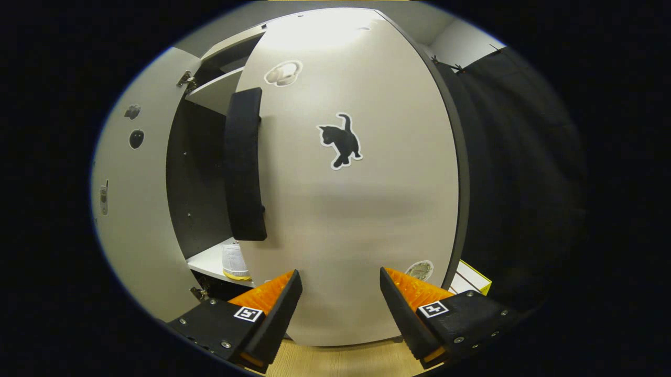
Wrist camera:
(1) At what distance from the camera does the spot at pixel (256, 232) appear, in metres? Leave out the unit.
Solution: 0.171
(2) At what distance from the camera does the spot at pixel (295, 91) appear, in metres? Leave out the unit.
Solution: 0.204
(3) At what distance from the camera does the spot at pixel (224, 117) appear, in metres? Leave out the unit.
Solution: 0.414
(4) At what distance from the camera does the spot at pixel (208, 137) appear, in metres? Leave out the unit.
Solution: 0.356
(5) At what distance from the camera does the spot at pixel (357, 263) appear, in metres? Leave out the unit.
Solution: 0.224
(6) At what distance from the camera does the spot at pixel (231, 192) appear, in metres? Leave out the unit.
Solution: 0.162
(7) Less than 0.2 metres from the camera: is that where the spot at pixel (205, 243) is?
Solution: nope
